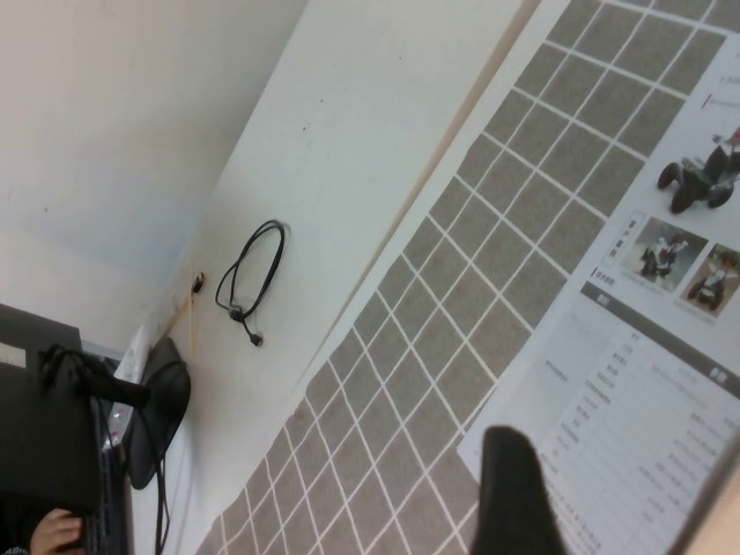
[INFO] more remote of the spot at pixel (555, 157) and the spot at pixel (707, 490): The spot at pixel (555, 157)
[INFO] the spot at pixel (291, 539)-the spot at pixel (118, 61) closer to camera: The spot at pixel (291, 539)
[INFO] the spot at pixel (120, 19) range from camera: 1.084 m
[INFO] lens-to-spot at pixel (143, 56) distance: 1.126 m
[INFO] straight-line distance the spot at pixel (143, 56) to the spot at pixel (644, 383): 1.023 m
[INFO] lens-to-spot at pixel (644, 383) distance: 0.329 m
